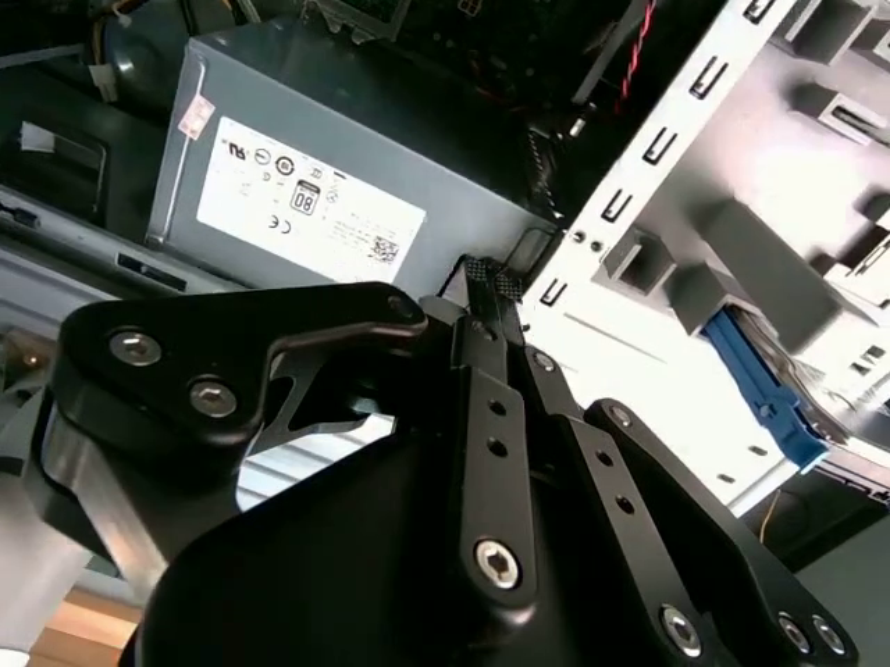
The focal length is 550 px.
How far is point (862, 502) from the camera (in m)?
1.592
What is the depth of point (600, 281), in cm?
38.5
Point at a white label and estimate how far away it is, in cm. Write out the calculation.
Location: (270, 195)
Endpoints: (209, 167), (404, 258)
Span in pixels = √((404 − 209)² + (258 − 167)²) = 215 px
Actual span ≈ 7.7 cm
Distance = focal length × actual span / span in pixels = 550 × 7.7 / 215 = 19.7 cm
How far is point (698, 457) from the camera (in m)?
0.476
